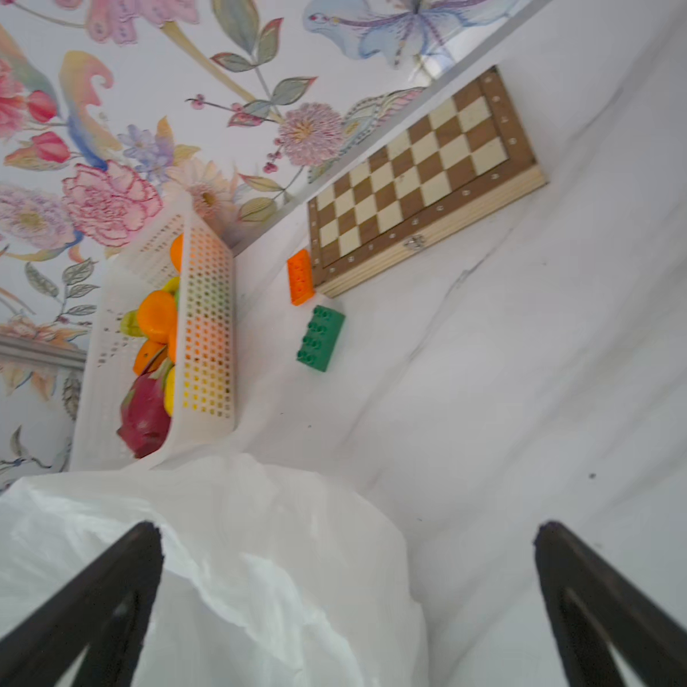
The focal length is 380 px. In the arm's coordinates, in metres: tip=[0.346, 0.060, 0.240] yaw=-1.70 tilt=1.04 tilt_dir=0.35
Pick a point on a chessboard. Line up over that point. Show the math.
Chessboard: pixel (455, 168)
Where the gripper would land: (546, 515)
Offset right in the picture ≈ -0.014 m
Offset up in the picture ≈ 0.270 m
Picture right, in the arm's axes = (cos(yaw), sin(yaw)) = (cos(-1.70), sin(-1.70)) = (-0.129, -0.992)
Picture up, in the arm's axes = (-sin(yaw), cos(yaw)) = (0.992, -0.129)
Move = offset right * picture right + offset up * picture up = -0.014 * (-0.129, -0.992) + 0.270 * (0.992, -0.129) = (0.270, -0.021) m
Target = tip + move = (0.346, 0.060) + (0.270, -0.021) = (0.616, 0.039) m
Length of the move = sqrt(0.270^2 + (-0.021)^2) = 0.271 m
Already lined up (within 0.02 m)? 0.271 >= 0.02, so no
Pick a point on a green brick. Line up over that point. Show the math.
Green brick: pixel (318, 344)
Where the gripper would land: (546, 515)
Offset right in the picture ≈ -0.190 m
Offset up in the picture ≈ 0.155 m
Picture right, in the arm's axes = (cos(yaw), sin(yaw)) = (cos(-1.70), sin(-1.70)) = (-0.129, -0.992)
Picture up, in the arm's axes = (-sin(yaw), cos(yaw)) = (0.992, -0.129)
Move = offset right * picture right + offset up * picture up = -0.190 * (-0.129, -0.992) + 0.155 * (0.992, -0.129) = (0.178, 0.168) m
Target = tip + move = (0.346, 0.060) + (0.178, 0.168) = (0.524, 0.228) m
Length of the move = sqrt(0.178^2 + 0.168^2) = 0.245 m
Already lined up (within 0.02 m)? 0.245 >= 0.02, so no
